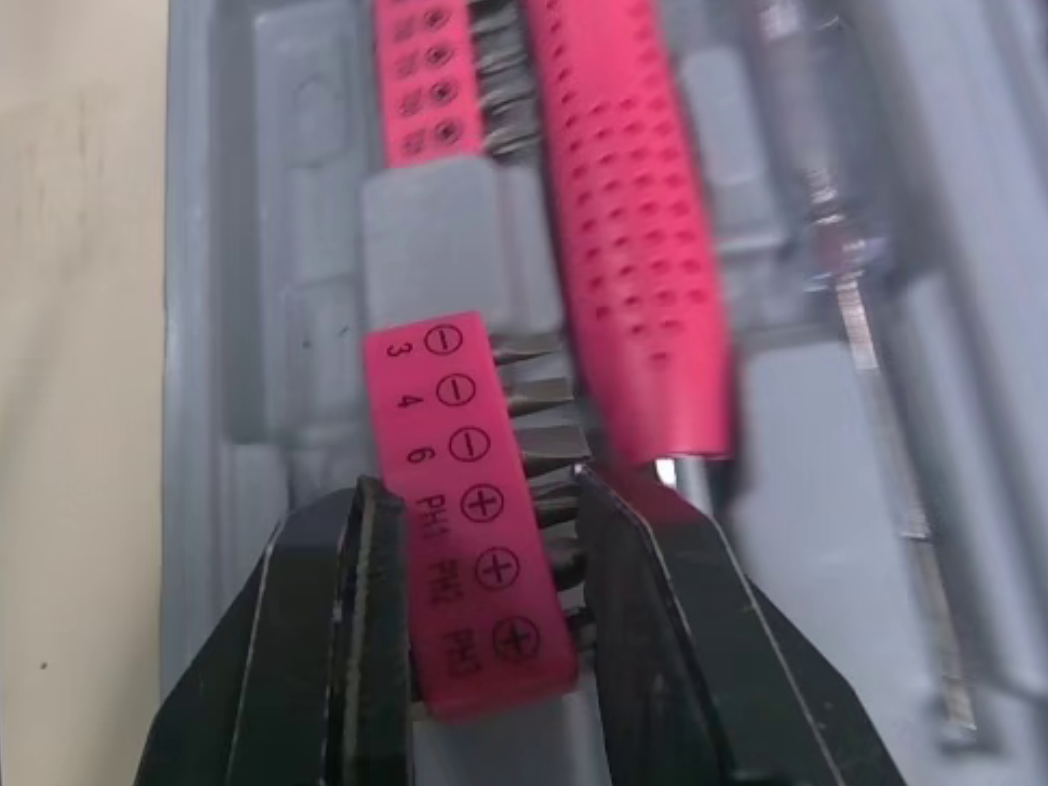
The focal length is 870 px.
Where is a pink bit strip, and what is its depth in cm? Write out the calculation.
Position in the image: (446, 435)
Opposite edges: (421, 323), (504, 707)
Size in pixels = sqrt((504 - 421)**2 + (707 - 323)**2) = 393 px
Actual size ~ 5.0 cm
Distance from the camera = focal length * actual size / size in pixels = 870 * 5.0 / 393 = 11.1 cm
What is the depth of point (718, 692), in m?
0.062
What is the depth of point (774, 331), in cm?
12.1
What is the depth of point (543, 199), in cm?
12.9
